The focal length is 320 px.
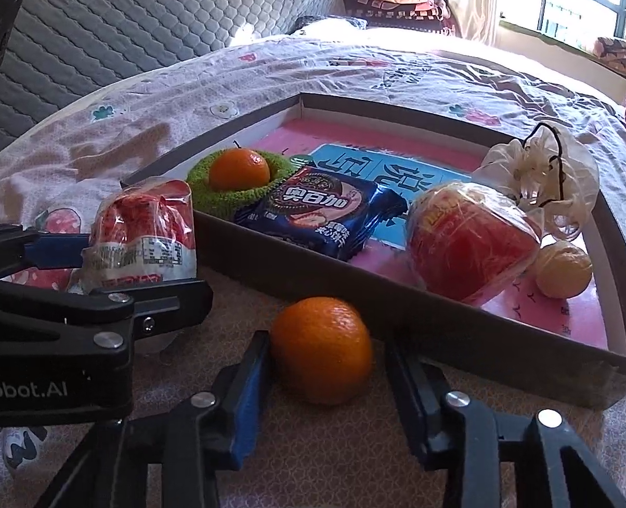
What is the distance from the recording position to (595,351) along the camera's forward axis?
3.04 inches

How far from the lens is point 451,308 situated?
0.101m

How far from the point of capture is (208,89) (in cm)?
39.8

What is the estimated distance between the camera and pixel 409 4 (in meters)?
1.338

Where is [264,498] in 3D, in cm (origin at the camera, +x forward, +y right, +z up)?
(8.8, -1.9, -8.7)

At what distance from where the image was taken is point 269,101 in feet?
1.215

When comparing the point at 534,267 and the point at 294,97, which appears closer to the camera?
the point at 534,267

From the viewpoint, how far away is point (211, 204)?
0.580 feet

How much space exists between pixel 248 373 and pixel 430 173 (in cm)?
20.8

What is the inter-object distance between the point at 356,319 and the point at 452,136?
0.239 metres

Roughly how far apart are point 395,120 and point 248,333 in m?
0.252

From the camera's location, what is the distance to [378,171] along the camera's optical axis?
235 mm

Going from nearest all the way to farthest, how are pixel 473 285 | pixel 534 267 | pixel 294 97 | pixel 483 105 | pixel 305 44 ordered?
pixel 473 285 → pixel 534 267 → pixel 294 97 → pixel 483 105 → pixel 305 44

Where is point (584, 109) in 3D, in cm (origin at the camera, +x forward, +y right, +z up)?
(46.5, 60.2, 33.1)

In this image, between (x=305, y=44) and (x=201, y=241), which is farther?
(x=305, y=44)

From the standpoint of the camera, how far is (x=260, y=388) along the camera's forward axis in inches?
3.75

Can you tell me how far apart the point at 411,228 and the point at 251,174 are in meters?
0.104

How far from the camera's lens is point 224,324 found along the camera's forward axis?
0.457 feet

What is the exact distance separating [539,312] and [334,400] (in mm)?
110

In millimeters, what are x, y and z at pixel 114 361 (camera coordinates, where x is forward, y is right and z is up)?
(57, -44, -23)

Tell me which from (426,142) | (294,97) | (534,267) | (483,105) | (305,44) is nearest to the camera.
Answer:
(534,267)

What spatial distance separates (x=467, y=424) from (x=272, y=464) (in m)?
0.072
